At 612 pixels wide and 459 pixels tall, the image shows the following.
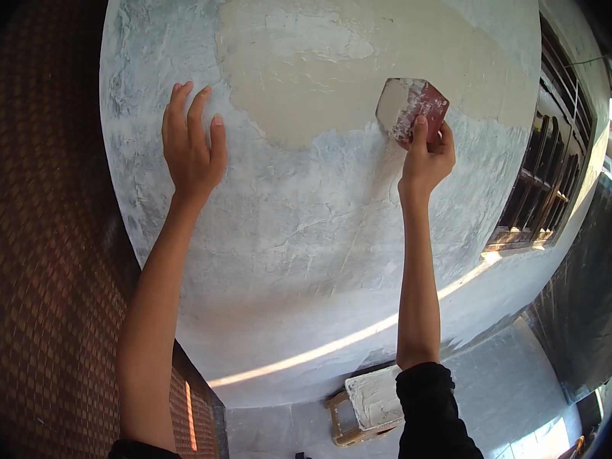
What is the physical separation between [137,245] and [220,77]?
0.33m

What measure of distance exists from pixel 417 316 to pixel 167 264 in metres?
0.33

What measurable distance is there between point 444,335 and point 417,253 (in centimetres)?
103.8

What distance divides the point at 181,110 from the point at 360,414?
45.73 inches

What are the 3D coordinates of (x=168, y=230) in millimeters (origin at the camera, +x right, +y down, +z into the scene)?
(-168, 1, 254)

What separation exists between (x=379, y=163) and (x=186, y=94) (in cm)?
30.4

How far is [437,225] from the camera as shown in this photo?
47.3 centimetres

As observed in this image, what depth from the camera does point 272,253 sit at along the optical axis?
0.43m

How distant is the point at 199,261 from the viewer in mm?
408

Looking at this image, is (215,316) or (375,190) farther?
(215,316)

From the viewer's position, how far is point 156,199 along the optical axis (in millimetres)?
319

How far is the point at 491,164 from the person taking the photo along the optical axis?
1.333 ft

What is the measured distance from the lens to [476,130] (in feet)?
1.15

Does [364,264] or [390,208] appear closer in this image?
[390,208]

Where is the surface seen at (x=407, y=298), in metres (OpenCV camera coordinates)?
(0.146, 0.098, 0.303)

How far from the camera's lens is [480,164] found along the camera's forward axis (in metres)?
0.40

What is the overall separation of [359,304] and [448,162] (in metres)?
0.45

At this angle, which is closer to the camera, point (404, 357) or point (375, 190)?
point (404, 357)

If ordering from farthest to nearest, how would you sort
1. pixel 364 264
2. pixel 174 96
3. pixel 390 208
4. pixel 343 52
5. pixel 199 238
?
pixel 364 264, pixel 390 208, pixel 199 238, pixel 343 52, pixel 174 96

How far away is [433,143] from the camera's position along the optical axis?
0.29m

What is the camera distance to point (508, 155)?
40.1 centimetres

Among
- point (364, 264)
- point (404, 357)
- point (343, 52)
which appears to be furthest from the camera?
point (364, 264)

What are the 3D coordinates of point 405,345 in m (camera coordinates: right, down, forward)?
(0.149, 0.171, 0.295)
